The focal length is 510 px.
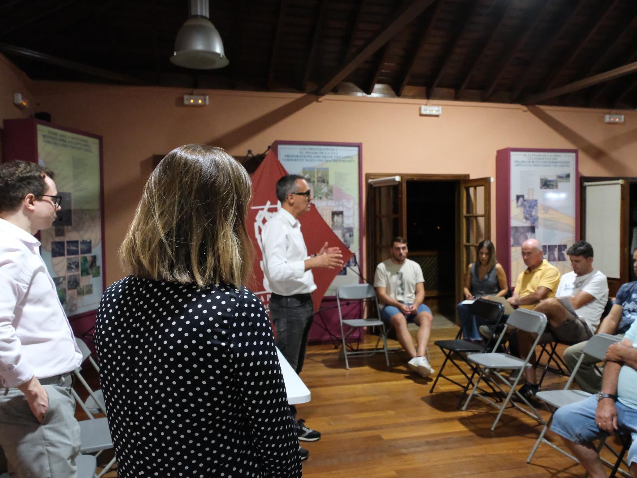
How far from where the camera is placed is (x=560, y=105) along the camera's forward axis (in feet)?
24.7

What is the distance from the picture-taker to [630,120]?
775 cm

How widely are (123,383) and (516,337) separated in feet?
14.6

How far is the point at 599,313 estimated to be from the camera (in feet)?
14.7

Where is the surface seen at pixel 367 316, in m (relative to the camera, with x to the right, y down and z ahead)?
(0.68, 1.07, 6.99)

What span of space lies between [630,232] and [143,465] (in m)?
9.56

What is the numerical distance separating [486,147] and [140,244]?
23.0 feet

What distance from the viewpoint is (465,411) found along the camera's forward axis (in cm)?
412

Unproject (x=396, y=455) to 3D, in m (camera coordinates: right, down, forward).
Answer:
(0.52, 1.45, 3.36)

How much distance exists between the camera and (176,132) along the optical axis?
6.42 meters

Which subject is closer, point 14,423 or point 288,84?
point 14,423

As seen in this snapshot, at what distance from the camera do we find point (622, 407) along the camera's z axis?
2624 mm

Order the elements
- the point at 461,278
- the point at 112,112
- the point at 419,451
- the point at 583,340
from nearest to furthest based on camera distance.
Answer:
the point at 419,451 → the point at 583,340 → the point at 112,112 → the point at 461,278

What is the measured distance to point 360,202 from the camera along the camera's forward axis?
22.2ft

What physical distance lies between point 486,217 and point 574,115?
7.93 feet

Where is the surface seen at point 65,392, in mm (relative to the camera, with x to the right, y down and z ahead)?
(-1010, 613, 2042)

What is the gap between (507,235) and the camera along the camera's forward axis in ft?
23.1

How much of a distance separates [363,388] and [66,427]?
3162 millimetres

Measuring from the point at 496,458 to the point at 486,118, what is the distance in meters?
5.29

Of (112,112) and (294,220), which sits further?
(112,112)

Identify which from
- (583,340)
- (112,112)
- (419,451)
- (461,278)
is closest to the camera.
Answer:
(419,451)

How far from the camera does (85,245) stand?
18.3 feet

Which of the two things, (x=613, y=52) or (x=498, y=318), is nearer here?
(x=498, y=318)
